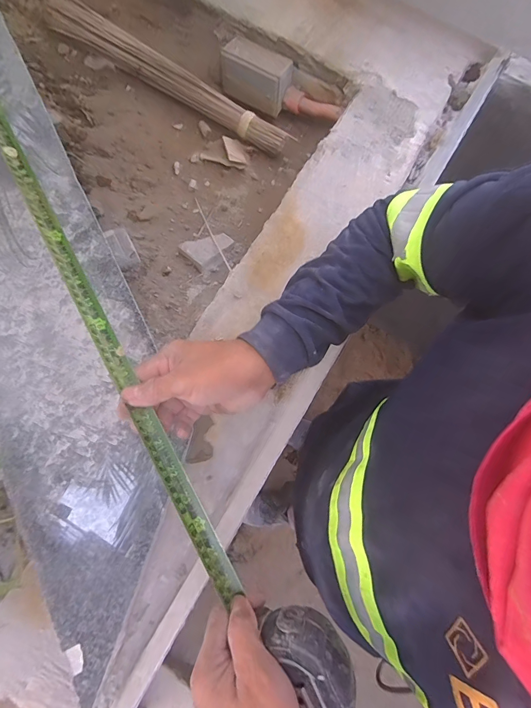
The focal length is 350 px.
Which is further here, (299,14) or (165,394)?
(299,14)

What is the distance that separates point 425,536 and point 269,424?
233 millimetres

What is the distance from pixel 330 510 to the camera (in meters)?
0.339

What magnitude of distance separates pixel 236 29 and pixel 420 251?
1.957 ft

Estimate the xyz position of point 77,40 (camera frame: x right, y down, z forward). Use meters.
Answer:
(-0.335, -0.556, 0.630)

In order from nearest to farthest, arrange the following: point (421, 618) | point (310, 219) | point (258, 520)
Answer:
1. point (421, 618)
2. point (310, 219)
3. point (258, 520)

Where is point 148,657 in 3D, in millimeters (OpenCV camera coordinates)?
(-121, 316, 368)

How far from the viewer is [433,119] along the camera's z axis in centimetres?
57.2

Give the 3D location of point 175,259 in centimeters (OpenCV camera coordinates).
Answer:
(-14.4, -15.0, 56.6)

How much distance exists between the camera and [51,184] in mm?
481

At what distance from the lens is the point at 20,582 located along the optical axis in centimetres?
37.5

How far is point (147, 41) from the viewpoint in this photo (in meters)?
0.683

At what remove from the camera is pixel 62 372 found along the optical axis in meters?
0.423

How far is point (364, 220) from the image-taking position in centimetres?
35.4

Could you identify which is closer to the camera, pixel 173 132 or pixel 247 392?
pixel 247 392

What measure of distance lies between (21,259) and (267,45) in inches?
21.63

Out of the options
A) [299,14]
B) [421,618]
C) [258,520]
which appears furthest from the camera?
[258,520]

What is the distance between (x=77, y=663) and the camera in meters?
0.356

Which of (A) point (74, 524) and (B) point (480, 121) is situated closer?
(A) point (74, 524)

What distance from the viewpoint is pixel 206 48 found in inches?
25.49

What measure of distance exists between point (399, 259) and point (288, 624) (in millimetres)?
319

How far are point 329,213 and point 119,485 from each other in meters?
0.451

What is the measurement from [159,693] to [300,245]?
1500mm
